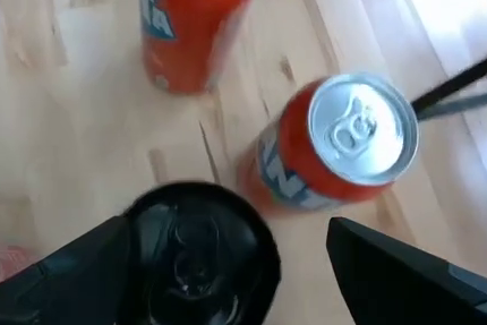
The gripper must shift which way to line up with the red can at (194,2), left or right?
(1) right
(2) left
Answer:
2
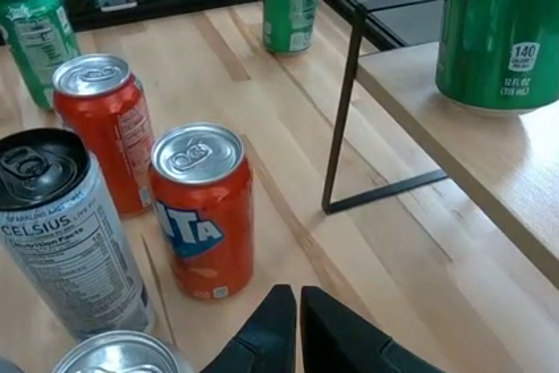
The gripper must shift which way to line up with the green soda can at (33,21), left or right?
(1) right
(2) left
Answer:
2
